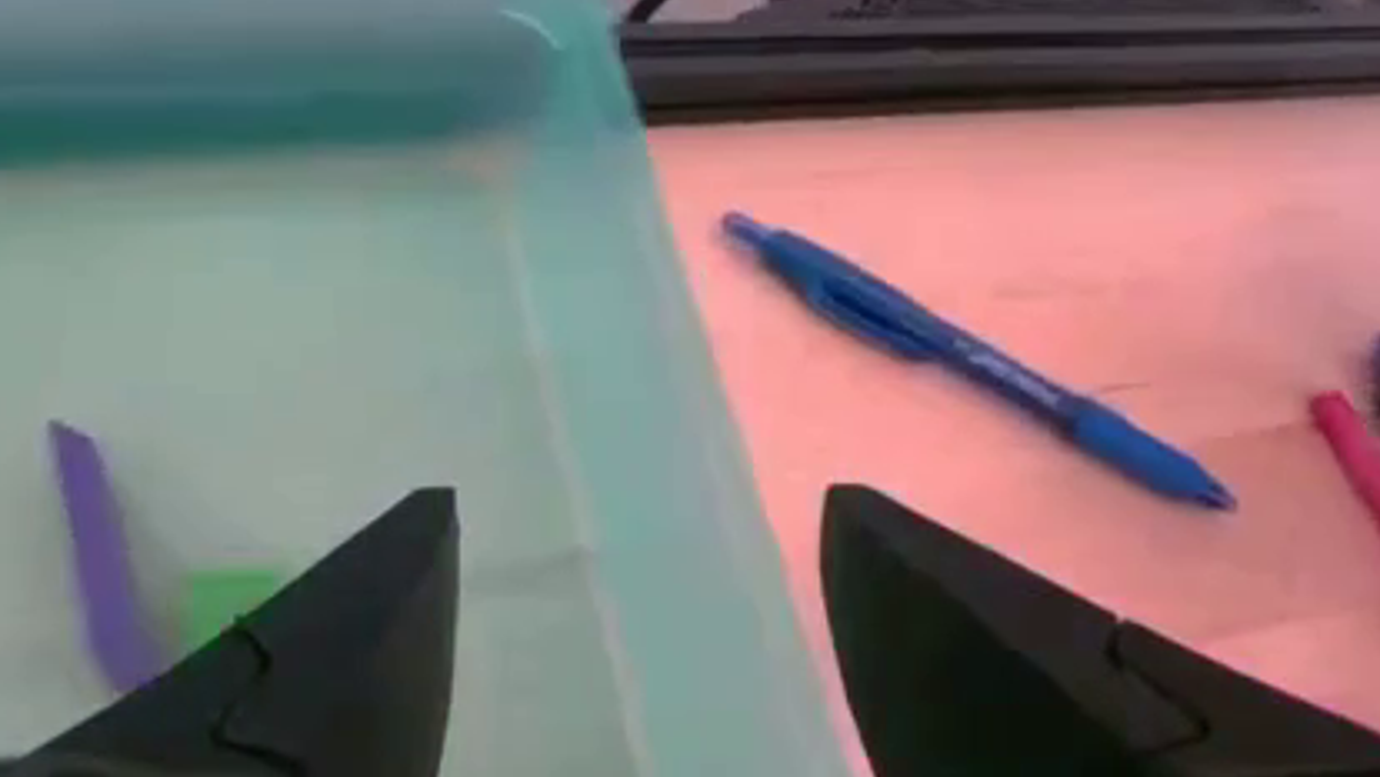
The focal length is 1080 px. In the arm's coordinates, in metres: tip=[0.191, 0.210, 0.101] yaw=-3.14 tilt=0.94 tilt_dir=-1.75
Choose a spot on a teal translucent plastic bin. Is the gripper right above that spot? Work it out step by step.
Teal translucent plastic bin: pixel (621, 345)
Spot straight below the gripper: (461, 773)
Offset right in the image ≈ 0.033 m
Offset up in the image ≈ 0.097 m
Image right, in the arm's axes = (cos(yaw), sin(yaw)) = (cos(-3.14), sin(-3.14)) = (-1.000, -0.002)
Image up, in the arm's axes = (-sin(yaw), cos(yaw)) = (0.002, -1.000)
Move = offset right × image right + offset up × image up = 0.033 × (-1.000, -0.002) + 0.097 × (0.002, -1.000) = (-0.033, -0.097) m
New position = tip + move = (0.191, 0.210) + (-0.033, -0.097) = (0.158, 0.113) m
Length of the move = √((-0.033)² + (-0.097)²) = 0.102 m
Lined up (within 0.02 m)? 0.102 ≥ 0.02, so no
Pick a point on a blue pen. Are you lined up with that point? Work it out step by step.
Blue pen: pixel (978, 358)
Spot straight below the gripper: (461, 773)
Offset right in the image ≈ 0.123 m
Offset up in the image ≈ 0.102 m
Image right, in the arm's axes = (cos(yaw), sin(yaw)) = (cos(-3.14), sin(-3.14)) = (-1.000, -0.002)
Image up, in the arm's axes = (-sin(yaw), cos(yaw)) = (0.002, -1.000)
Move = offset right × image right + offset up × image up = 0.123 × (-1.000, -0.002) + 0.102 × (0.002, -1.000) = (-0.123, -0.102) m
New position = tip + move = (0.191, 0.210) + (-0.123, -0.102) = (0.068, 0.108) m
Length of the move = √((-0.123)² + (-0.102)²) = 0.160 m
Lined up (within 0.02 m)? 0.160 ≥ 0.02, so no
